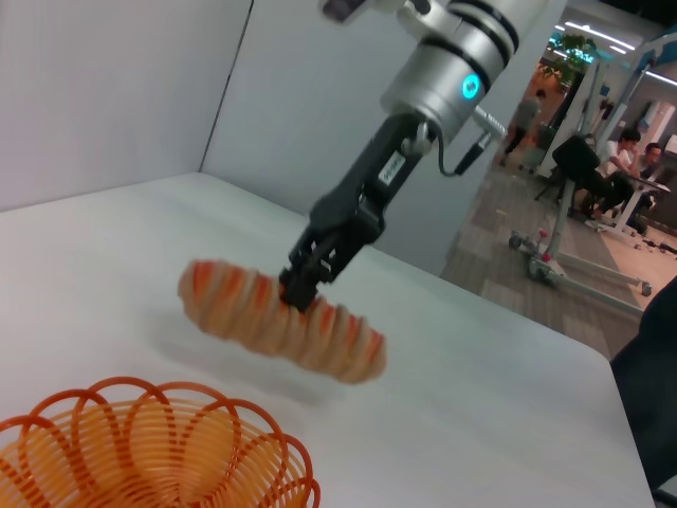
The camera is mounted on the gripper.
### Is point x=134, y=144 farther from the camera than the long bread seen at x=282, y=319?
Yes.

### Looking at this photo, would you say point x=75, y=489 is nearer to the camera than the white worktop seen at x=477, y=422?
Yes.

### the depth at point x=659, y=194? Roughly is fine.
About 4.18 meters.

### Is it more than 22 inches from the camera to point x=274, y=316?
No.

